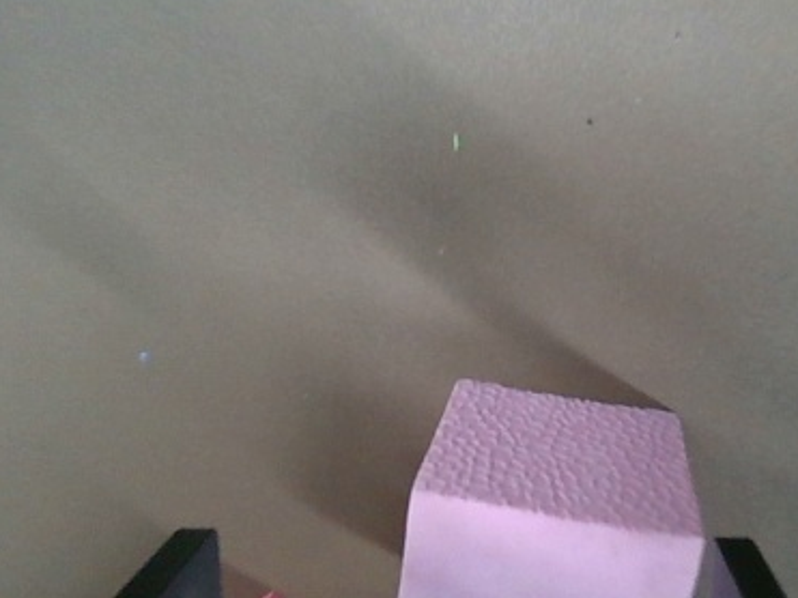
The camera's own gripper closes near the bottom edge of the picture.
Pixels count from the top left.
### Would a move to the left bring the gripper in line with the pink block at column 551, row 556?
No

